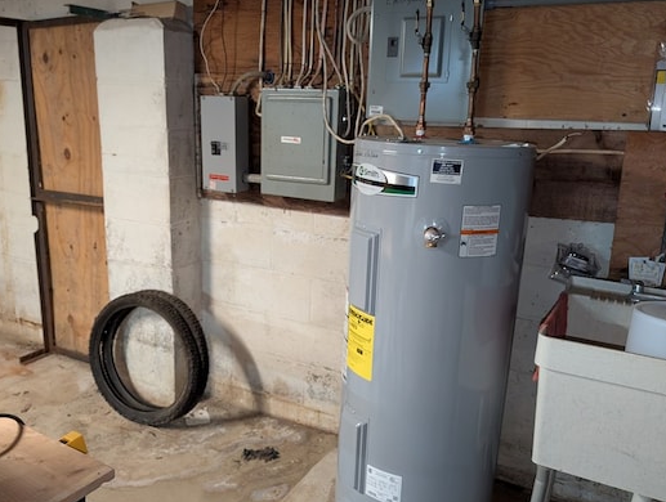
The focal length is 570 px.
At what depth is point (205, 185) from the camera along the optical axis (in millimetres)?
2558

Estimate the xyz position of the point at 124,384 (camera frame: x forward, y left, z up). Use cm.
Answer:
(286, 106, -67)

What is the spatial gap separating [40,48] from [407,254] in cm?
246

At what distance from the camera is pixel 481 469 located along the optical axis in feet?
5.77

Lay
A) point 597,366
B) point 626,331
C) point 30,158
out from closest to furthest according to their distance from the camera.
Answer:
point 597,366
point 626,331
point 30,158

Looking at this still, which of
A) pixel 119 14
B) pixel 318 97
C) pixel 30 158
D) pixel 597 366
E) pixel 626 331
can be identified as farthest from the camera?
pixel 30 158

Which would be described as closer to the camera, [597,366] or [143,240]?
[597,366]

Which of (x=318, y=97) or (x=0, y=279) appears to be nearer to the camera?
(x=318, y=97)

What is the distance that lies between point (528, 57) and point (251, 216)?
1.30m

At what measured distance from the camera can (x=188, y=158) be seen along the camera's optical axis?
2608 mm

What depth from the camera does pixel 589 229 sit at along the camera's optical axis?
197 centimetres

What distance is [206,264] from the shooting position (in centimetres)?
276

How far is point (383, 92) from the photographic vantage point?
211 cm

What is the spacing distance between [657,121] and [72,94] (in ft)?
8.59

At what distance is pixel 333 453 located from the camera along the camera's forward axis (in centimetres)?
243

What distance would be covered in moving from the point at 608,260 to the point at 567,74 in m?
0.63

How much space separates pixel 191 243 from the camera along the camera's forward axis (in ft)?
8.84

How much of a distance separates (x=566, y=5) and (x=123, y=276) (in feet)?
7.23

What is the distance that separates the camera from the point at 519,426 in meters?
2.20

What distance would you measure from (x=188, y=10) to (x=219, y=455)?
1.95 m

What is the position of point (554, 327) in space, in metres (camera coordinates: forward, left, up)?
(1.55, -0.58, -0.20)

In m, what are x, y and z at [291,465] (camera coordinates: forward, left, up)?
(2.38, 0.17, -0.89)

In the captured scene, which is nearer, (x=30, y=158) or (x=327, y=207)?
(x=327, y=207)
